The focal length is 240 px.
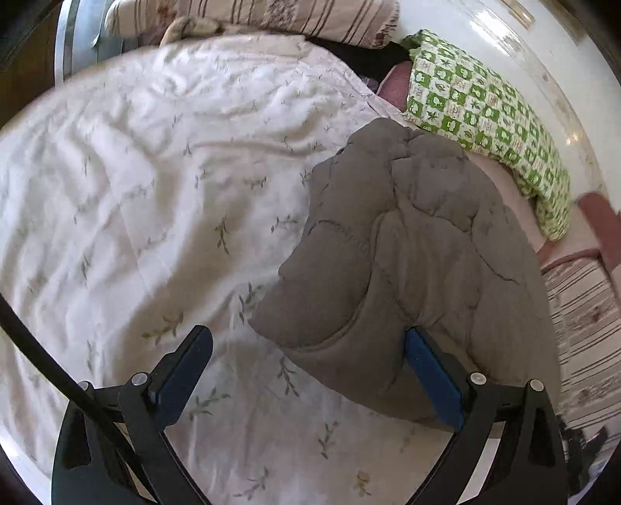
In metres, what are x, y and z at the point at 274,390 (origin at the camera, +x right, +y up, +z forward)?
(-0.020, -0.076, 0.122)

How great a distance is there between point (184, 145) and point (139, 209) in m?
0.085

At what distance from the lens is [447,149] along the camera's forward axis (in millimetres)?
222

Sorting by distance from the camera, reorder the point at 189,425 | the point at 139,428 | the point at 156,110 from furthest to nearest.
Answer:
the point at 156,110, the point at 189,425, the point at 139,428

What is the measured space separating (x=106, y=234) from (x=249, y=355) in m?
0.118

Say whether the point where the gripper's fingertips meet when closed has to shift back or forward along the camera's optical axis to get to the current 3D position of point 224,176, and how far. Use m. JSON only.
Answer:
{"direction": "forward", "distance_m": 0.046}

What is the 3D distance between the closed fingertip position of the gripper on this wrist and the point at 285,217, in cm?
9.2

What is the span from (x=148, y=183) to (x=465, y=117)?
0.597m

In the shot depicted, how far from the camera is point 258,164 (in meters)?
0.204

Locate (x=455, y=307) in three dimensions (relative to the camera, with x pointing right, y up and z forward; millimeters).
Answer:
(83, -27, 115)

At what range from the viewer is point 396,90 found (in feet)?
1.481

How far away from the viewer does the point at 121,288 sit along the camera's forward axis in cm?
9.9

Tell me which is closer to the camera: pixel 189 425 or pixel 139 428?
pixel 139 428

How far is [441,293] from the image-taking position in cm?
11.8

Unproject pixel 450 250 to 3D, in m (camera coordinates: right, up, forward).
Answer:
(0.090, 0.005, 0.134)

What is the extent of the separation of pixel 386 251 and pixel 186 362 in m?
0.108

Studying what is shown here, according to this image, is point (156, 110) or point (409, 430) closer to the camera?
point (409, 430)

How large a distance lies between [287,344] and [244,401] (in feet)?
0.149

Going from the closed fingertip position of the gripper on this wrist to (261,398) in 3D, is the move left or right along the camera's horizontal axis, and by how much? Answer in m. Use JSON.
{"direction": "left", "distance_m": 0.027}

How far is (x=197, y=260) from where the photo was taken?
0.431 ft

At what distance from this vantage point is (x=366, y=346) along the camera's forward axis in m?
0.102

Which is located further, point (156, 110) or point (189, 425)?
point (156, 110)

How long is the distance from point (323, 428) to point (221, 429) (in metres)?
0.063

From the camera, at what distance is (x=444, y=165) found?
0.657ft

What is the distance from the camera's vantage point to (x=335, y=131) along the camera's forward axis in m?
0.321

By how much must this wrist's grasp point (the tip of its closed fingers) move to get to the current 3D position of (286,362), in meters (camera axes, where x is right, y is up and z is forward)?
(-0.013, -0.028, 0.004)

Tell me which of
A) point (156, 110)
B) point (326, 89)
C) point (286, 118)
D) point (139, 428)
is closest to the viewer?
point (139, 428)
